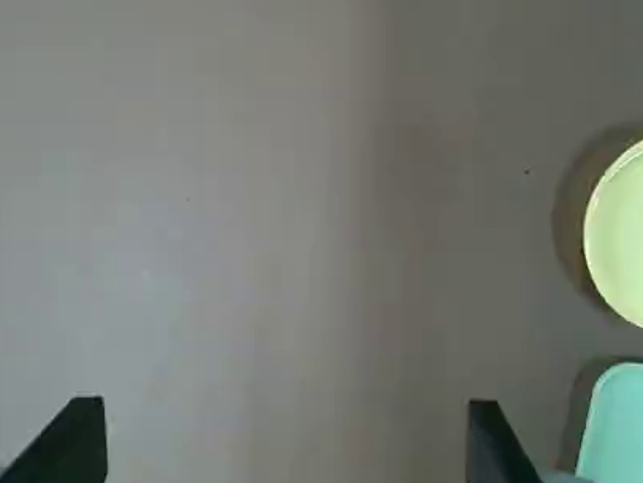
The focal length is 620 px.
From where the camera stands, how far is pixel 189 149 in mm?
529

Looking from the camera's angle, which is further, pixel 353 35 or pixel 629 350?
pixel 629 350

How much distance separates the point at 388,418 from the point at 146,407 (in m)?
0.22

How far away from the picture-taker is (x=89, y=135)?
20.63 inches

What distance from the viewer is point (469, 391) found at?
57.1cm

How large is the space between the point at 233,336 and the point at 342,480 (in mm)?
170

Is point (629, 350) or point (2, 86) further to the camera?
point (629, 350)

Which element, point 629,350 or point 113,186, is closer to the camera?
point 113,186

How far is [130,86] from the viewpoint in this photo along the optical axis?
0.52 m

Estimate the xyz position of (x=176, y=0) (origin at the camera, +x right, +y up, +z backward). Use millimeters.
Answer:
(-123, 205, -511)

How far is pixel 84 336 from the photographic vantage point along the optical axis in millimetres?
549

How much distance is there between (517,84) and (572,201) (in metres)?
0.12

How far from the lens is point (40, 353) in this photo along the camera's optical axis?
54.9cm

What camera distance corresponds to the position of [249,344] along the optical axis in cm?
55.6

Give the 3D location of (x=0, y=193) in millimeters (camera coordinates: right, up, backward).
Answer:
(-277, 41, -528)

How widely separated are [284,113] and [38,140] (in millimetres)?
212

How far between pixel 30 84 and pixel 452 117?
0.36 meters

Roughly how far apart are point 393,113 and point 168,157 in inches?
7.83

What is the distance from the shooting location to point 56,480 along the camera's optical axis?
0.385 ft

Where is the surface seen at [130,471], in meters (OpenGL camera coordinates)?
(-0.174, -0.209, -0.568)

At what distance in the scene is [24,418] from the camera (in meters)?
0.56
